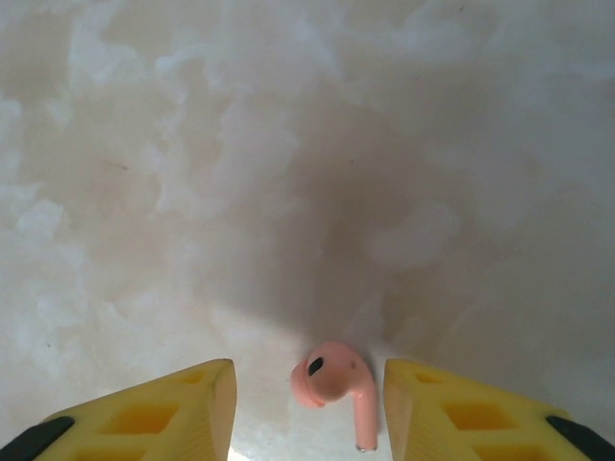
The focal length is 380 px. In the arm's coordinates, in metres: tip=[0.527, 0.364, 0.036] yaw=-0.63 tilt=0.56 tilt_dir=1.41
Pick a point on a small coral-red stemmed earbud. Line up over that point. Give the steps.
Small coral-red stemmed earbud: at (332, 379)
Where the gripper would land: (321, 364)
Offset right in the picture: about 0.003 m
Offset up in the picture: about -0.004 m
Picture right, in the arm's axes = (cos(yaw), sin(yaw)) = (cos(-0.63), sin(-0.63)) = (0.808, -0.589)
Picture up, in the arm's axes = (-sin(yaw), cos(yaw)) = (0.589, 0.808)
Move = offset right * picture right + offset up * picture up = 0.003 * (0.808, -0.589) + (-0.004) * (0.589, 0.808) = (0.000, -0.005) m
Target = tip + move = (0.527, 0.364) + (0.000, -0.005) = (0.527, 0.359) m
Length of the move = sqrt(0.000^2 + (-0.005)^2) = 0.005 m
Already lined up (within 0.02 m)? 0.005 < 0.02, so yes
